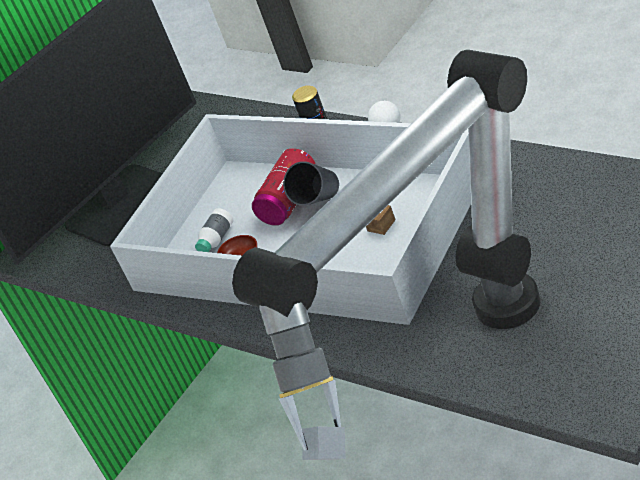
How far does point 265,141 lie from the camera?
9.286 ft

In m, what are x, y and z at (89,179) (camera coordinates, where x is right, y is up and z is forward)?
(-0.473, 0.124, 2.830)

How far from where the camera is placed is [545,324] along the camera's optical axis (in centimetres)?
231.0

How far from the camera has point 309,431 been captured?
2.022m

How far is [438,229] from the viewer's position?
247.7cm

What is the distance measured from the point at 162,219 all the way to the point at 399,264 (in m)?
0.602

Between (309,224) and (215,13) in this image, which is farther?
(215,13)

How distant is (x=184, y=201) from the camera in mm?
2804

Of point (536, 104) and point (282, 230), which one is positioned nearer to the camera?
point (282, 230)

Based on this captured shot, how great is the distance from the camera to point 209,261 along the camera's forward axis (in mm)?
2521

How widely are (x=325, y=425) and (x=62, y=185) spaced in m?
0.912

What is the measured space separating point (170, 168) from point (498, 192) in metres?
0.806

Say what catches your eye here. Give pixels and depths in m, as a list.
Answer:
- bottle [213,230]: 2.695 m
- cup [309,183]: 2.727 m

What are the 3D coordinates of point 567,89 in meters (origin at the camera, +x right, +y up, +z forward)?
(0.712, 0.433, 3.969)

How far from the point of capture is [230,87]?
450.3 centimetres

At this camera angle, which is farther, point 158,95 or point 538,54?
point 538,54

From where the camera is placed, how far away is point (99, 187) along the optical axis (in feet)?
9.370

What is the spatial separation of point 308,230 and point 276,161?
0.841 meters
